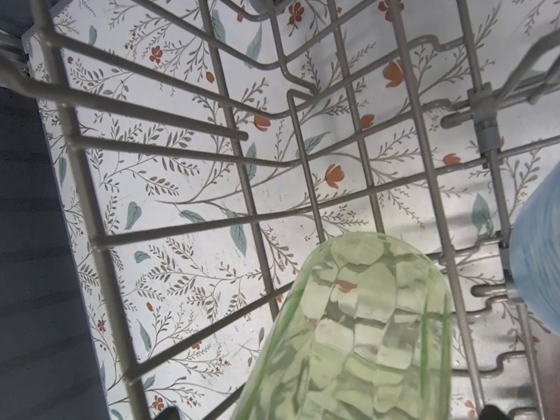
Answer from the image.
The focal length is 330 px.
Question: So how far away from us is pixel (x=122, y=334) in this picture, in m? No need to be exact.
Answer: approximately 0.11 m

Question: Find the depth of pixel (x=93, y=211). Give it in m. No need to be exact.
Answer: approximately 0.11 m

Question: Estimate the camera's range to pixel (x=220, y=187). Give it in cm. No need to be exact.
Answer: approximately 30 cm

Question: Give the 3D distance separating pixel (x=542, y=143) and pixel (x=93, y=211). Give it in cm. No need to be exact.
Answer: approximately 21 cm

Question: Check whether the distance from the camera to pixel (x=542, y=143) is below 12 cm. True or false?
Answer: false

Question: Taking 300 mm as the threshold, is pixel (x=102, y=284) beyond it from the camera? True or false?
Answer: false

